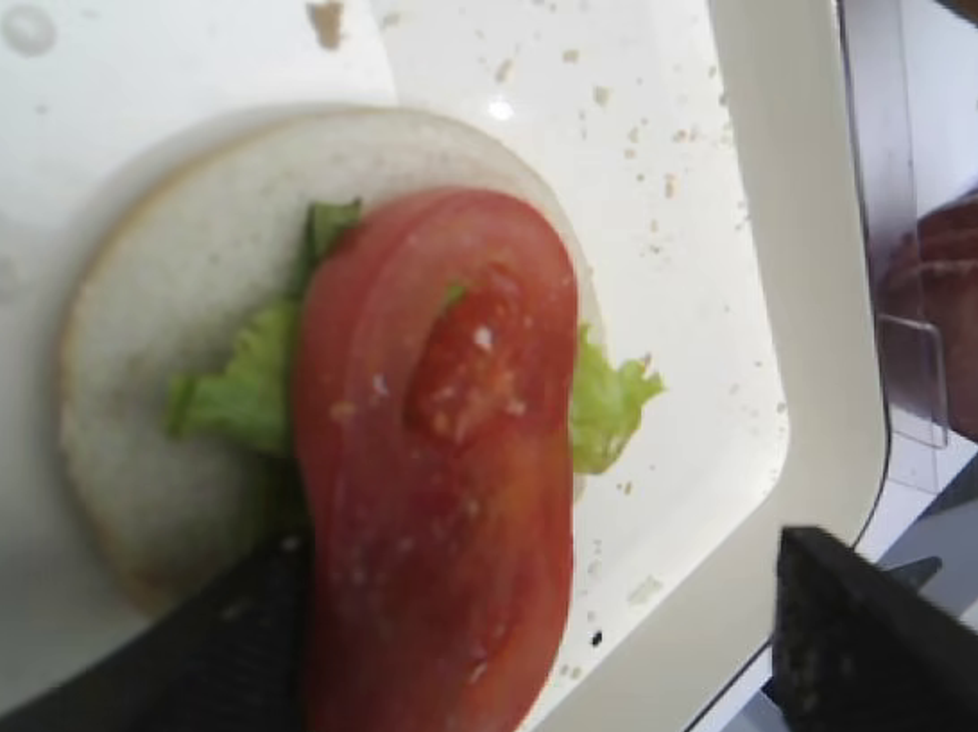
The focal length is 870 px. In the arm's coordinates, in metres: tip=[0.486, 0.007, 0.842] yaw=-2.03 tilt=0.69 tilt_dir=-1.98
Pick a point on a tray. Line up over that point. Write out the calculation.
Tray: pixel (97, 93)
Where the gripper would land: (530, 576)
Gap right in the image ≈ -0.034 m
Gap up in the image ≈ 0.065 m
Image right, in the arm's axes = (cos(yaw), sin(yaw)) = (cos(-2.03), sin(-2.03)) = (-0.443, -0.896)
Image up, in the arm's axes = (-sin(yaw), cos(yaw)) = (0.896, -0.443)
Move = gap right × image right + gap up × image up = -0.034 × (-0.443, -0.896) + 0.065 × (0.896, -0.443) = (0.073, 0.002) m
Goal = tip + move = (0.486, 0.007) + (0.073, 0.002) = (0.559, 0.009) m
Length of the move = √(0.073² + 0.002²) = 0.073 m
Lined up before moving (within 0.02 m)? 0.073 ≥ 0.02, so no
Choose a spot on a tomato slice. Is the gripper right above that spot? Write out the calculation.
Tomato slice: pixel (430, 401)
Where the gripper would land: (530, 576)
Gap right in the image ≈ -0.012 m
Gap up in the image ≈ 0.028 m
Image right, in the arm's axes = (cos(yaw), sin(yaw)) = (cos(-2.03), sin(-2.03)) = (-0.443, -0.896)
Image up, in the arm's axes = (-sin(yaw), cos(yaw)) = (0.896, -0.443)
Move = gap right × image right + gap up × image up = -0.012 × (-0.443, -0.896) + 0.028 × (0.896, -0.443) = (0.030, -0.002) m
Goal = tip + move = (0.486, 0.007) + (0.030, -0.002) = (0.516, 0.005) m
Length of the move = √(0.030² + (-0.002)²) = 0.030 m
Lined up (within 0.02 m)? 0.030 ≥ 0.02, so no
